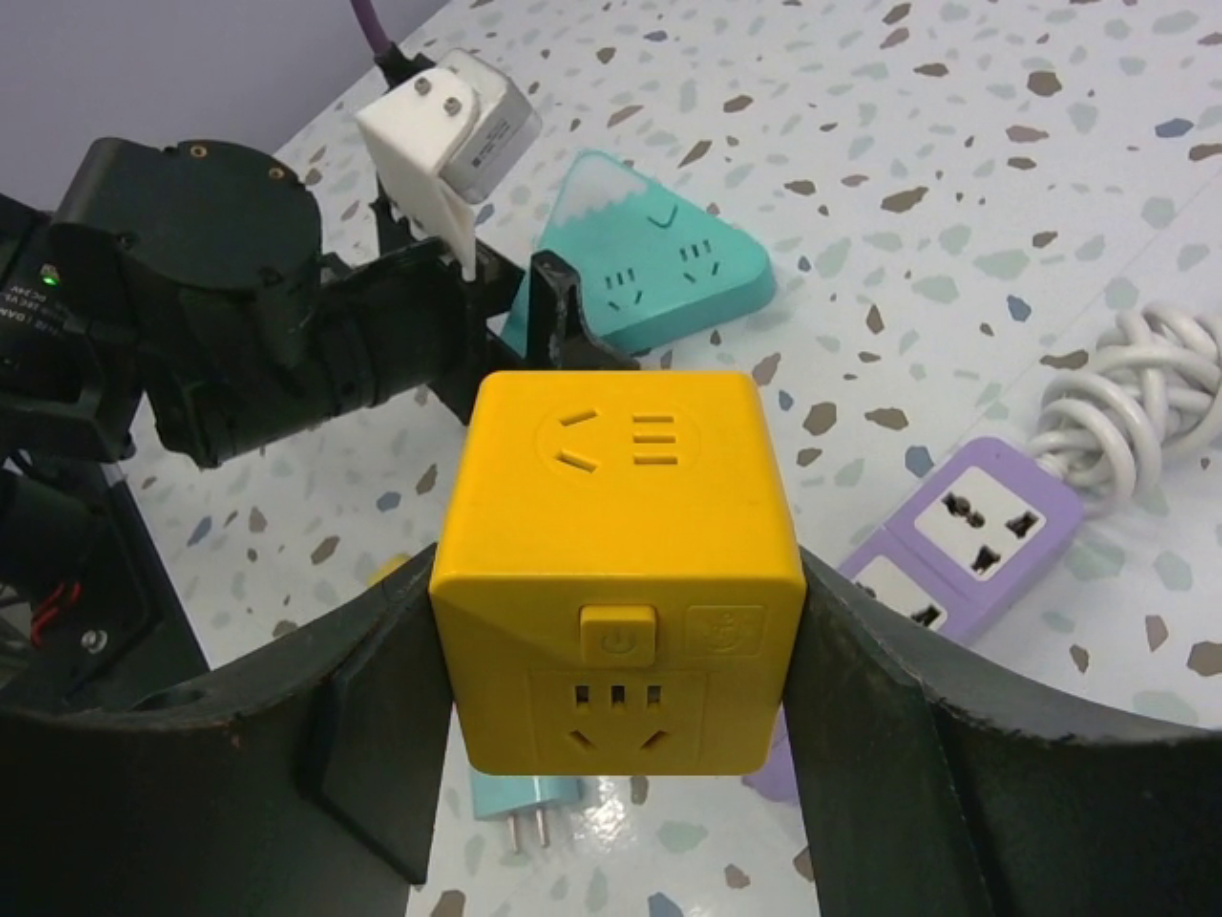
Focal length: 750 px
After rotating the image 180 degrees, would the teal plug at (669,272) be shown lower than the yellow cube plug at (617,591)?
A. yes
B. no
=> A
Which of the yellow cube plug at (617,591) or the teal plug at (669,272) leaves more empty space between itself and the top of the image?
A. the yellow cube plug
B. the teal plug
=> A
